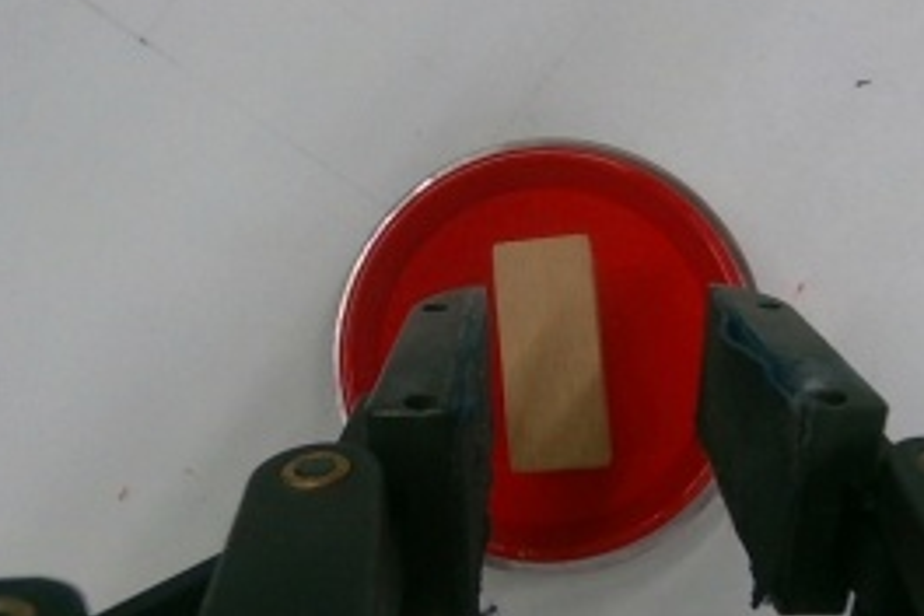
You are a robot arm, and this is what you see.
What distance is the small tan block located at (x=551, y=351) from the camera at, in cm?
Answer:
Roughly 10.6 cm from the viewpoint.
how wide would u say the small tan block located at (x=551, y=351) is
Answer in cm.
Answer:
It's about 1.4 cm across.
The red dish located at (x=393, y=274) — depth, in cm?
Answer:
Estimated at 14.1 cm.
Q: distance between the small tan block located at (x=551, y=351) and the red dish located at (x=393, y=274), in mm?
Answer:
About 49 mm, straight-line.
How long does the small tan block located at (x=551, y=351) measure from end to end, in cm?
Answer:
I'd put the small tan block located at (x=551, y=351) at 3.2 cm.
